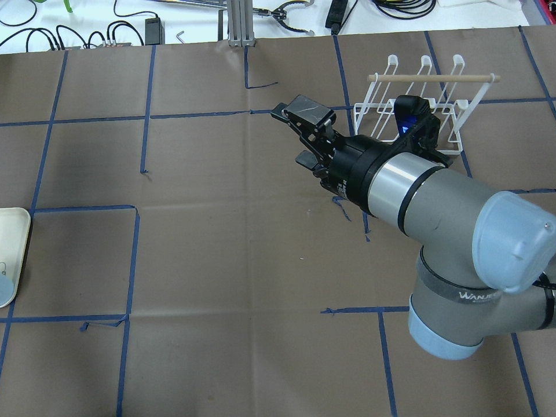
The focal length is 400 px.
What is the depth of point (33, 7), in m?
1.296
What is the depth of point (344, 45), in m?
1.050
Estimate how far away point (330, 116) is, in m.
0.442
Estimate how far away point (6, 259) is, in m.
0.856
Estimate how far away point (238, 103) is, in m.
0.993
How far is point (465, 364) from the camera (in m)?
0.730
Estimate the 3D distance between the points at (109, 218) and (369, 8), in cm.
97.6
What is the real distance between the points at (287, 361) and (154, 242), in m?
0.360
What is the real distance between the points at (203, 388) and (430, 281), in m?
0.501
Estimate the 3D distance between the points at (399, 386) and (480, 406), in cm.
13.7
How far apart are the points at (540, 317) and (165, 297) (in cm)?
60.6
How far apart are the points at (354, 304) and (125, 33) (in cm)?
101.3
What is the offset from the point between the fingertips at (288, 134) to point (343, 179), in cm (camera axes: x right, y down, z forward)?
4.5, 7.0, -11.9
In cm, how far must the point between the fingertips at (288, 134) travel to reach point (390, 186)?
19.9
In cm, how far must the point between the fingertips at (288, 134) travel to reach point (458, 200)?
26.0
